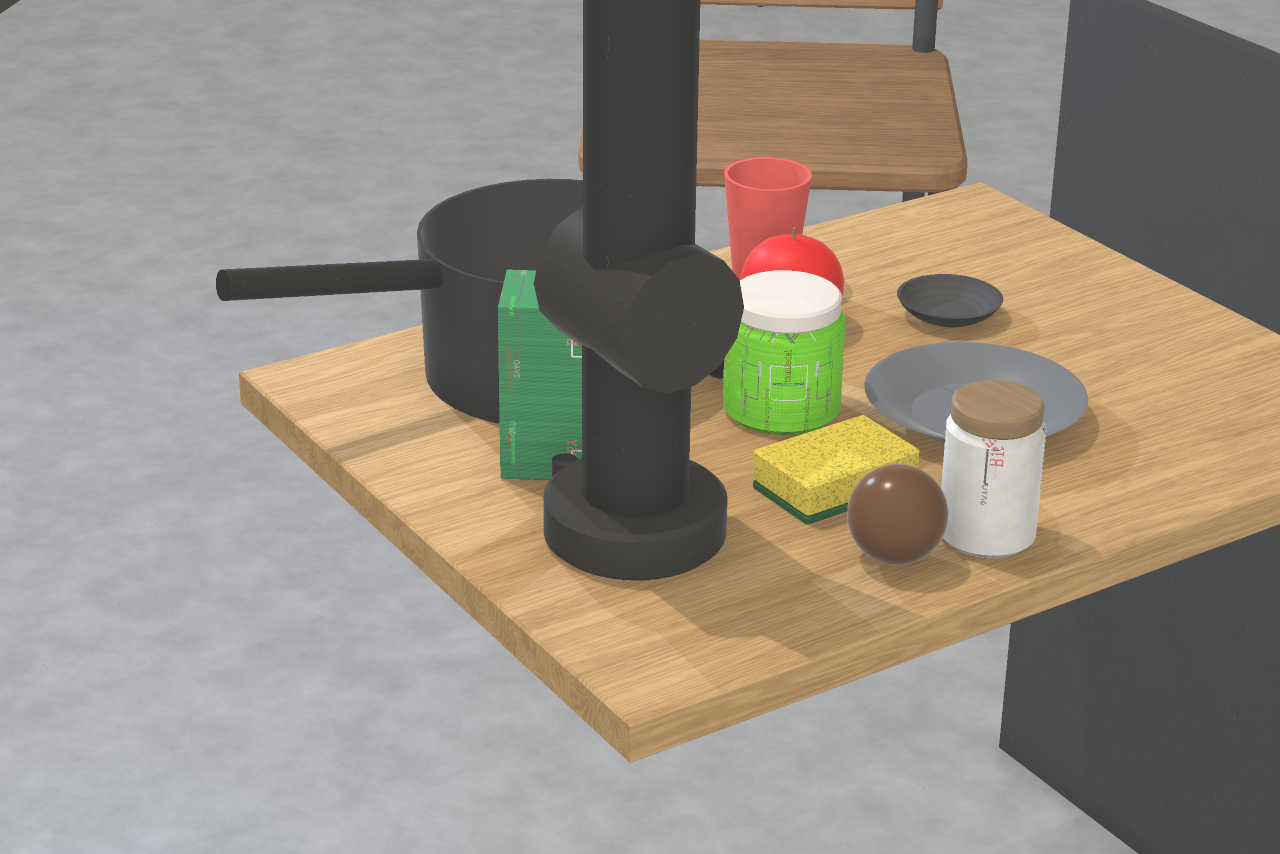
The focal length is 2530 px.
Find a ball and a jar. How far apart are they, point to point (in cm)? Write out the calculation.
Ball: pixel (897, 514), depth: about 163.5 cm
Jar: pixel (993, 468), depth: about 164.6 cm
Difference across the image: about 7.0 cm
Depth difference = 164.6 - 163.5 = 1.1 cm
Straight-line distance = sqrt(difference across the image^2 + depth difference^2) = sqrt(7.0^2 + 1.1^2) = 7.1 cm
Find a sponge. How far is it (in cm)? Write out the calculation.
Position in the image: (826, 466)
Edge pixels: (761, 493), (911, 445)
Span in the image = sqrt((911 - 761)^2 + (493 - 445)^2) = 157 px
Real span: about 10.9 cm
Depth = focal length * real span / span in the image = 2530 * 10.9 / 157 = 175.6 cm
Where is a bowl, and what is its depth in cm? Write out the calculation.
Position in the image: (949, 299)
Edge pixels: (899, 300), (1002, 300)
Span in the image = 1002 - 899 = 103 px
Real span: about 8.2 cm
Depth = focal length * real span / span in the image = 2530 * 8.2 / 103 = 201.4 cm
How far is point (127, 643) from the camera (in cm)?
278.4
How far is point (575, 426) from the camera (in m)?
1.750
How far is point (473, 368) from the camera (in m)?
1.834
